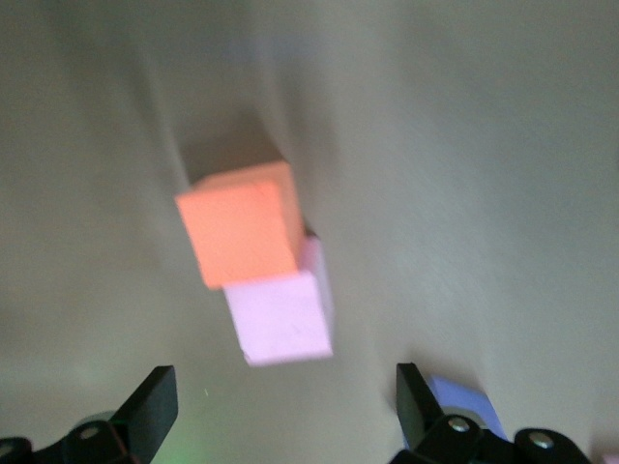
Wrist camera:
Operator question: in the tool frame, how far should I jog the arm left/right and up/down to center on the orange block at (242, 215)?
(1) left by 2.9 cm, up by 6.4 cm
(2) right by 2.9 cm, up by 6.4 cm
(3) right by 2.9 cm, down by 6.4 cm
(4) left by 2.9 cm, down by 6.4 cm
(1)

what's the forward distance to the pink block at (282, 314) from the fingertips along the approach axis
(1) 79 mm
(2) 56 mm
(1)

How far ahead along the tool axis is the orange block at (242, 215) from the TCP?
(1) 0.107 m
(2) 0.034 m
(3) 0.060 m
(3)

